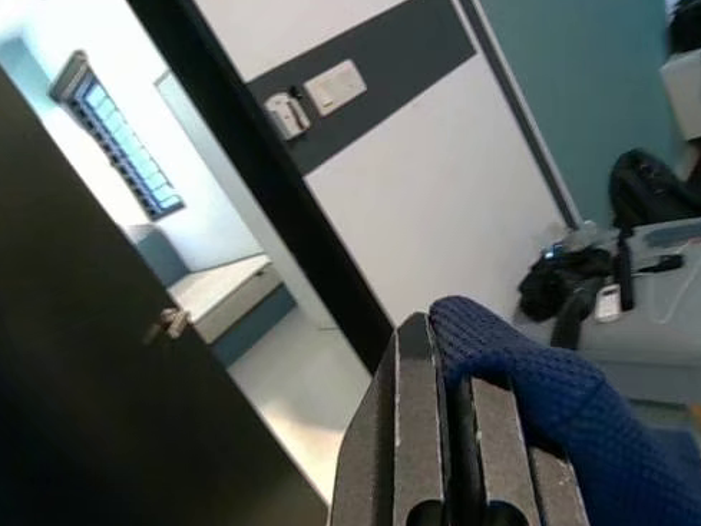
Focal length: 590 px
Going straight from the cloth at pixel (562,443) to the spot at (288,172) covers 1.074 metres.
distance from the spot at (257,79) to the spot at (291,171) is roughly 0.184 metres
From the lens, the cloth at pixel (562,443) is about 0.075 metres away.
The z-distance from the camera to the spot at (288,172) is 1.121 metres.
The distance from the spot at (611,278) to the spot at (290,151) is 0.778 metres.
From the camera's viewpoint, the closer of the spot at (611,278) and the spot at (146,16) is the spot at (146,16).
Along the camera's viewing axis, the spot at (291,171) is 1.121 metres out.
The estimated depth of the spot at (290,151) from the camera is 1.134 metres.
